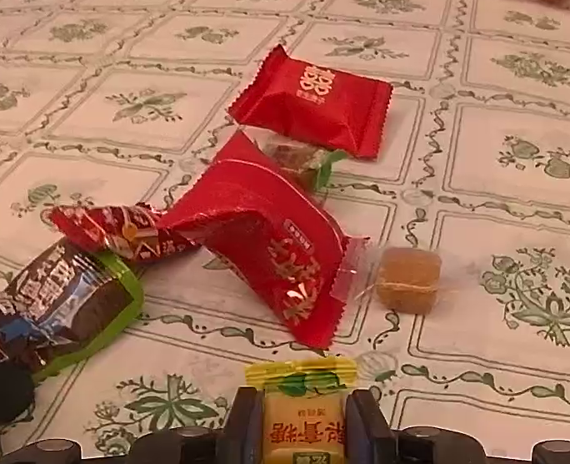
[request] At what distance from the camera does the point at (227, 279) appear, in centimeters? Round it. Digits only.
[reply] 22
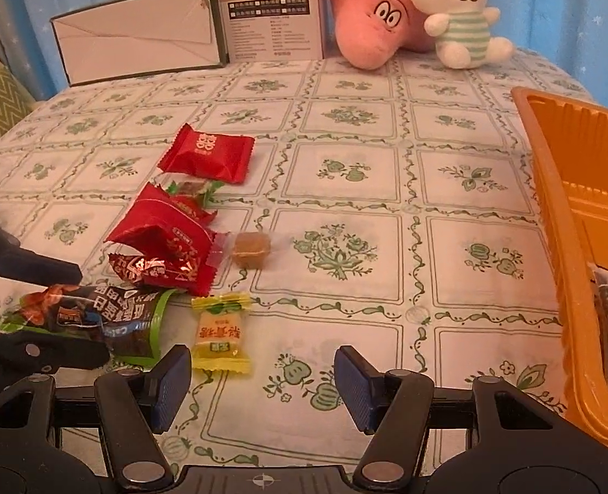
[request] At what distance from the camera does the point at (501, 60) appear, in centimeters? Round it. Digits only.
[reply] 45
